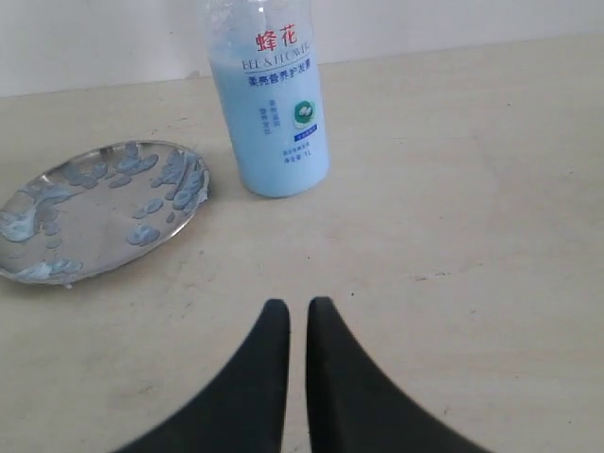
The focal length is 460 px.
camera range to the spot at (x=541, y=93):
0.51 m.
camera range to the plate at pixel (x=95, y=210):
0.45 m.
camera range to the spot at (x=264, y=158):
0.40 m.
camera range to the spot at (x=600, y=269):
0.32 m.
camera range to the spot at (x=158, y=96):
0.65 m.
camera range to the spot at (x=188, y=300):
0.35 m.
